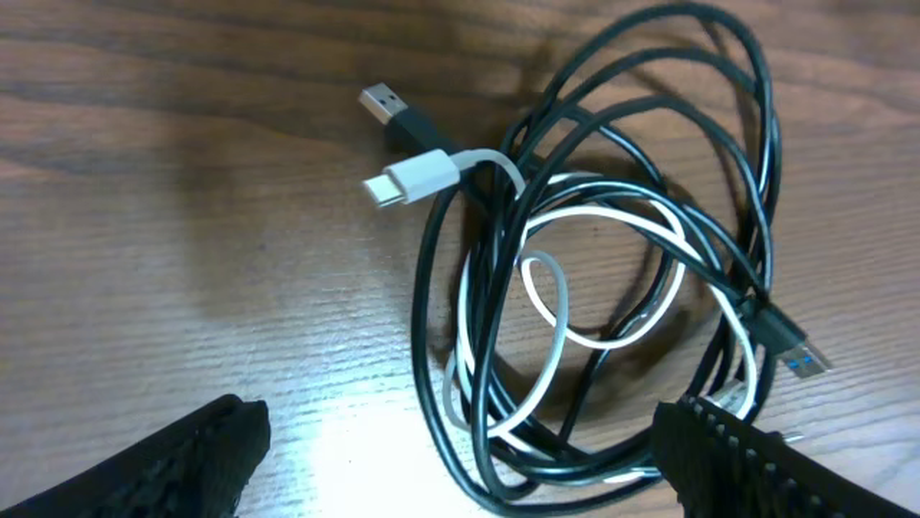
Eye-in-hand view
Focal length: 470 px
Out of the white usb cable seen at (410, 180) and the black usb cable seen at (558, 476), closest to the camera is the white usb cable.
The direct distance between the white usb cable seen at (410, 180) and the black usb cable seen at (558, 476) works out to 11 cm.
